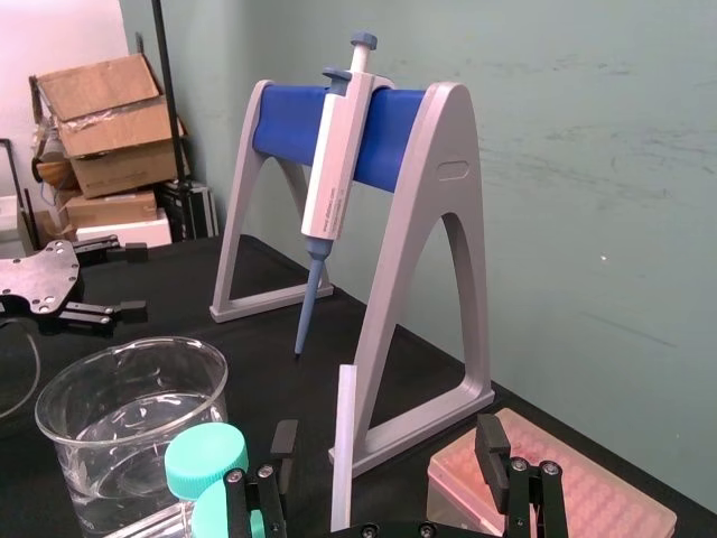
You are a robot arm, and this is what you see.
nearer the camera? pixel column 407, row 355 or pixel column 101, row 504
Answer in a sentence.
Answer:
Measured from the camera, the closer of pixel column 407, row 355 and pixel column 101, row 504 is pixel column 101, row 504.
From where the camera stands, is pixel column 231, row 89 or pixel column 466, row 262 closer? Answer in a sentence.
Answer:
Of pixel column 231, row 89 and pixel column 466, row 262, nearest the camera position is pixel column 466, row 262.
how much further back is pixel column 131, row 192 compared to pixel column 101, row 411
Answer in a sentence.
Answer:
Measured from the camera, pixel column 131, row 192 sits behind pixel column 101, row 411 by 149.4 cm.
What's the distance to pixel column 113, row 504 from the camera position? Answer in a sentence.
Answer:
Pixel column 113, row 504 is at a depth of 21.1 cm.
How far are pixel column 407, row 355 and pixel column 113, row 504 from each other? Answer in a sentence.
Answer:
As the crow flies, pixel column 407, row 355 to pixel column 113, row 504 is 32.3 cm.
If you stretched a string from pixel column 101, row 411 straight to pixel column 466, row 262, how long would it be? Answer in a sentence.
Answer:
The straight-line distance between pixel column 101, row 411 and pixel column 466, row 262 is 26.3 cm.
